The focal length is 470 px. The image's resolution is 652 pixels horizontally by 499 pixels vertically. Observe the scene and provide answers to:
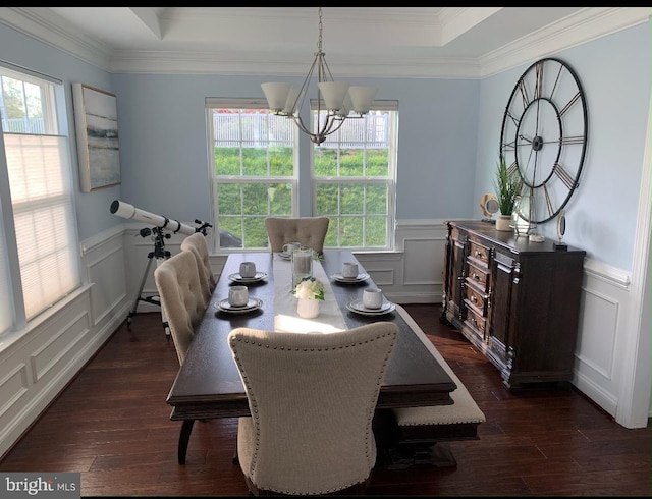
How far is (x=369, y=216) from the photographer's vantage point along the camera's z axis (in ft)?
15.8

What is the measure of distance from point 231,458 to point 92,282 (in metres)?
2.04

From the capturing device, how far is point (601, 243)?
2.89 metres

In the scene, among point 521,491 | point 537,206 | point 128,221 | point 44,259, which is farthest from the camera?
point 128,221

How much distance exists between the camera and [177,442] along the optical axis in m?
2.54

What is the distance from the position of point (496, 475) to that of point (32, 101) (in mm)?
3410

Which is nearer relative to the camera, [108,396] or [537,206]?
[108,396]

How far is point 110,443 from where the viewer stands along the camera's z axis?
2529 millimetres

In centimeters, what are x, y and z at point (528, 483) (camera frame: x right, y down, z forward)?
(96, 111, 224)

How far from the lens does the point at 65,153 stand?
10.8 ft

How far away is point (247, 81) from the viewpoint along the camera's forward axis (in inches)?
171

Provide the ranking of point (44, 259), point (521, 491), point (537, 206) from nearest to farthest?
point (521, 491)
point (44, 259)
point (537, 206)

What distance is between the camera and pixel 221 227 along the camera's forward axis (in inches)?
183

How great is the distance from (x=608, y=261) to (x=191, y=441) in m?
2.62

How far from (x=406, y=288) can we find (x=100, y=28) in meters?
3.50

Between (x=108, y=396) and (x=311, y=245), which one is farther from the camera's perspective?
(x=311, y=245)

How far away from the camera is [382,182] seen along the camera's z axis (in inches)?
187

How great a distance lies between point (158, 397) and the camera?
301 cm

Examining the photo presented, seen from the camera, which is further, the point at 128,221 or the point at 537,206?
the point at 128,221

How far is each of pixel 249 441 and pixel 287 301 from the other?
875 millimetres

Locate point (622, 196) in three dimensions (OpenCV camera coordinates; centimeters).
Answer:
(170, -31, 271)

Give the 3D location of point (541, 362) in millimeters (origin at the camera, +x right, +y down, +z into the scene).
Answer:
(1399, 731, 3070)

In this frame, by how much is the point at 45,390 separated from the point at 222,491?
1.44m
